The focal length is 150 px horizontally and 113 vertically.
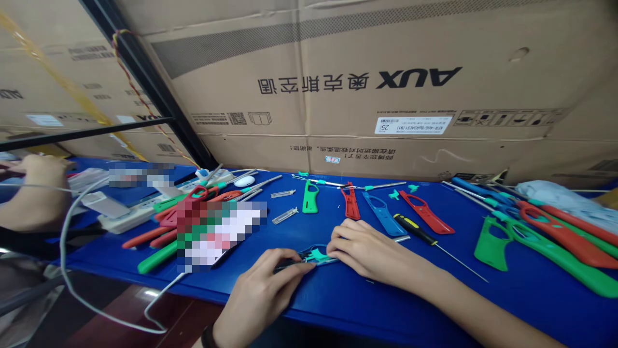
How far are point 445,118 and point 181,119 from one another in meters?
0.67

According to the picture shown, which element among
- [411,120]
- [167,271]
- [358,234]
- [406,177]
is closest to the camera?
[358,234]

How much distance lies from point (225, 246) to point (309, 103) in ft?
1.43

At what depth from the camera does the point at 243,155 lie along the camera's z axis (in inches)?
20.61

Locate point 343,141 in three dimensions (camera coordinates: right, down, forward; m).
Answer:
(0.078, -0.112, 0.410)

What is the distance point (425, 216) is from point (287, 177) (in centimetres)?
37.9

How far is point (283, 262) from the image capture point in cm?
24.9

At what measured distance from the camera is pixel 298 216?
0.35 meters

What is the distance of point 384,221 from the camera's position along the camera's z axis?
32.9cm

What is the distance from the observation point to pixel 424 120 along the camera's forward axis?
13.23 inches

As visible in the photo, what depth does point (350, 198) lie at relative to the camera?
38.4cm

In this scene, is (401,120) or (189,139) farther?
(189,139)

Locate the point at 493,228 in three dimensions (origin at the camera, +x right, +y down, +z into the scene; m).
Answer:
(0.358, 0.144, 0.310)

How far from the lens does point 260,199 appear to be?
40.2 centimetres

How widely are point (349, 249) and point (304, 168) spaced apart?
35.2 centimetres

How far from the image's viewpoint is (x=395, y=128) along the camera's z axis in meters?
0.36

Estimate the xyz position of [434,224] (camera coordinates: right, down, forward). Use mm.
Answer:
(242, 136, 313)

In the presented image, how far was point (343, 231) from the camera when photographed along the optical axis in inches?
9.11

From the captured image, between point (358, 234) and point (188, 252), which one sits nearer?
point (358, 234)

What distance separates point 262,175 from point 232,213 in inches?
9.09

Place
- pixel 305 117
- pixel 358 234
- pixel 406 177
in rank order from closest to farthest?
pixel 358 234, pixel 305 117, pixel 406 177

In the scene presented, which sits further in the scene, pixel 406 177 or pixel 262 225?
pixel 406 177

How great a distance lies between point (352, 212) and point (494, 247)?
0.821 feet
